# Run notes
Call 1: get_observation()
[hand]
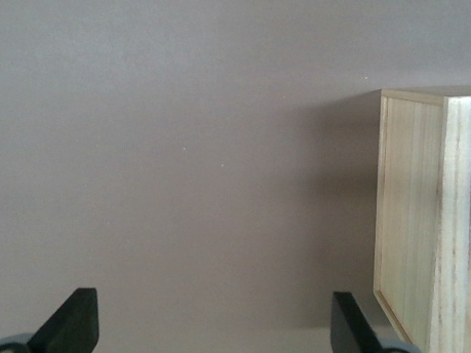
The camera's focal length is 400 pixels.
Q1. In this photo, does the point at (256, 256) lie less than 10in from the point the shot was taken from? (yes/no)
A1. no

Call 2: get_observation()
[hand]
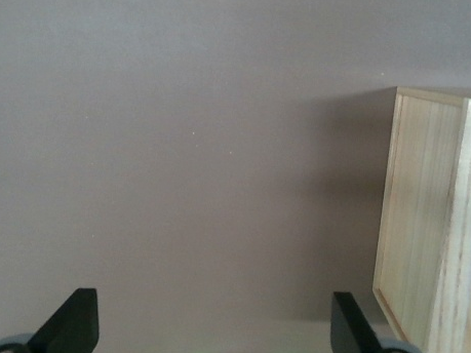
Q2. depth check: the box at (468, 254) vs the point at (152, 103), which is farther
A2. the point at (152, 103)

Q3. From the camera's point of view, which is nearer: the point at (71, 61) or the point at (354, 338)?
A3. the point at (354, 338)

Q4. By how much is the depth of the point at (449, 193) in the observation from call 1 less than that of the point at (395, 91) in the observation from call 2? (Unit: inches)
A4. 6.7in

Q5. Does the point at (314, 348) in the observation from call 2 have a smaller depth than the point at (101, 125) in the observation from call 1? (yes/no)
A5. no

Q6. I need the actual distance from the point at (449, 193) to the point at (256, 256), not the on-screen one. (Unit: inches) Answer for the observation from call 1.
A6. 13.3in

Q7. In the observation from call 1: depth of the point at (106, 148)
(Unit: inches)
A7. 25.0in

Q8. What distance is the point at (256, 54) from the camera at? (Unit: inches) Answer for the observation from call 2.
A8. 23.1in

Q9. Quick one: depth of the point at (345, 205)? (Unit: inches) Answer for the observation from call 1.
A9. 25.5in

